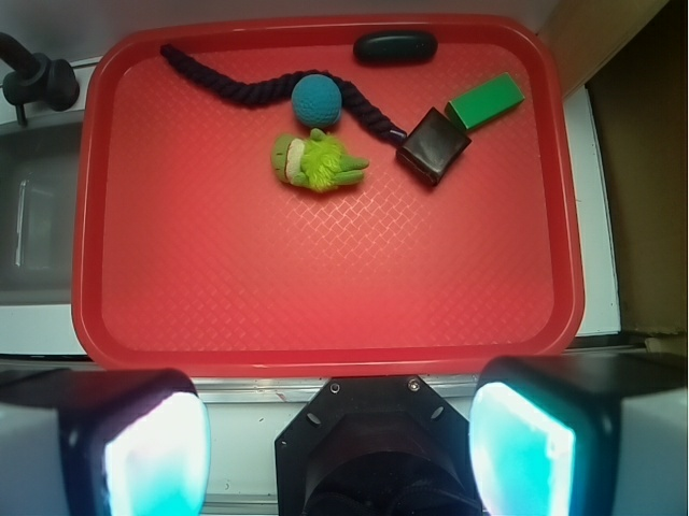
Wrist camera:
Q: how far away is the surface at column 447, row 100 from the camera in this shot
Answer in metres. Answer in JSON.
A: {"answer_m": 0.305}
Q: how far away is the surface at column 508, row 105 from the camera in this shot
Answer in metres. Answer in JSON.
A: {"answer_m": 0.289}
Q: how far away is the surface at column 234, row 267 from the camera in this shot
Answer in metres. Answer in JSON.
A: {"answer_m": 0.296}
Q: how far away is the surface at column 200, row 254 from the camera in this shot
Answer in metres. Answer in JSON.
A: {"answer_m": 0.298}
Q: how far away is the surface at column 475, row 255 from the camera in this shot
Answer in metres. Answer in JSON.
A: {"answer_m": 0.290}
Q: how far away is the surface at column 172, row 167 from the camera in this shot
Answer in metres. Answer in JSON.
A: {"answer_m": 0.307}
